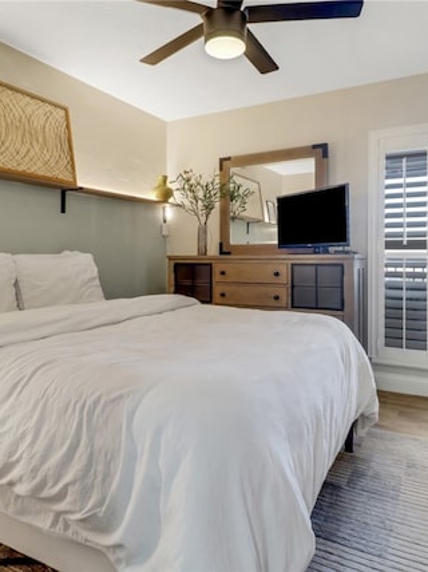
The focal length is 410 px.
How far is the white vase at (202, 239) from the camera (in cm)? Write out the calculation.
Edge pixels: (202, 224), (202, 255)
True span ≈ 31.2 cm
Span in pixels = 255 − 224 = 31 px
Distance from the camera = focal length × true span ÷ span in pixels = 410 × 31.2 ÷ 31 = 412.6 cm
